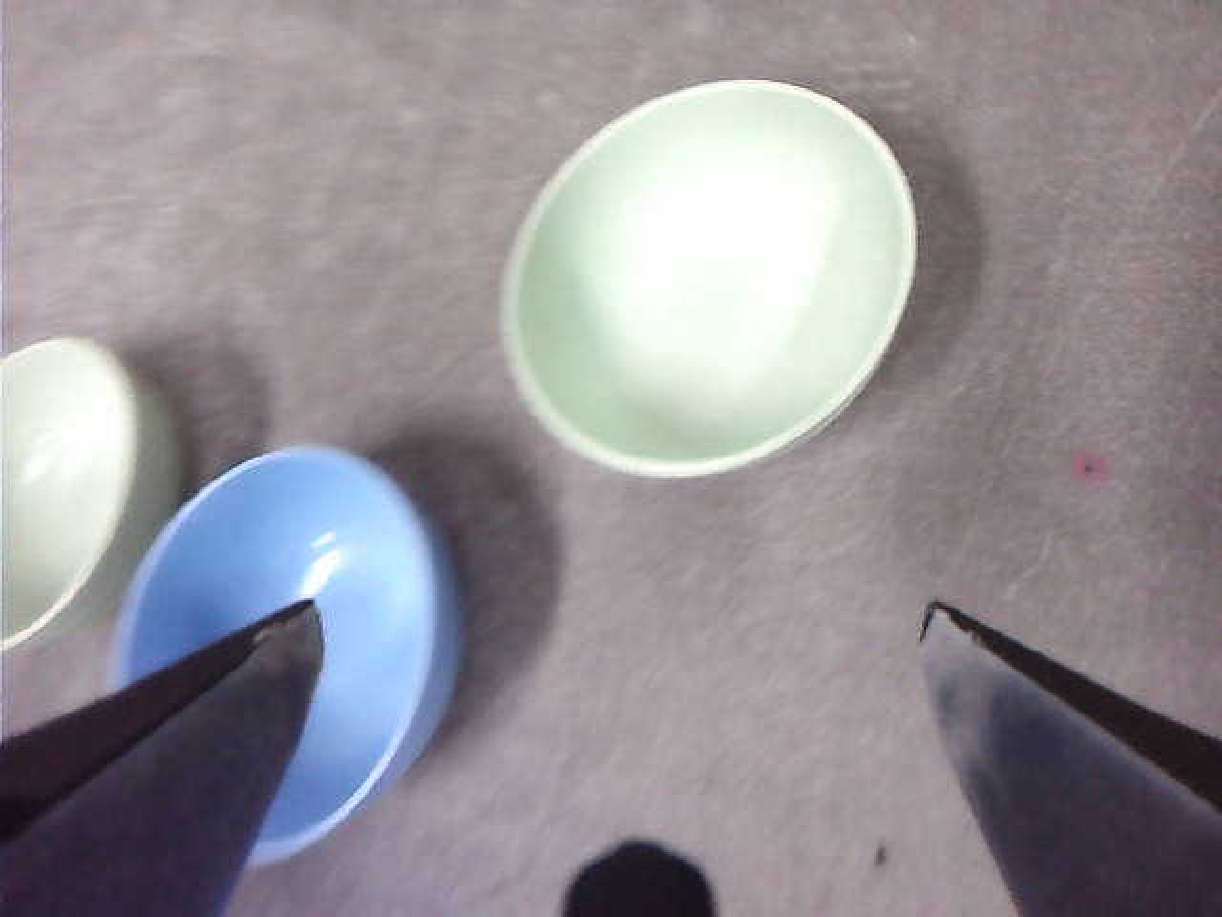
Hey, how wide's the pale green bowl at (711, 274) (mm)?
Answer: around 137 millimetres
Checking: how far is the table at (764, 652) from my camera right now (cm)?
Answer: around 29.2 centimetres
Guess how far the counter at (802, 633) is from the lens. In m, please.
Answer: around 0.289 metres
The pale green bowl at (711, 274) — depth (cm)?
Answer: around 33.3 centimetres
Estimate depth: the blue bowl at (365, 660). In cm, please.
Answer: around 34.7 centimetres
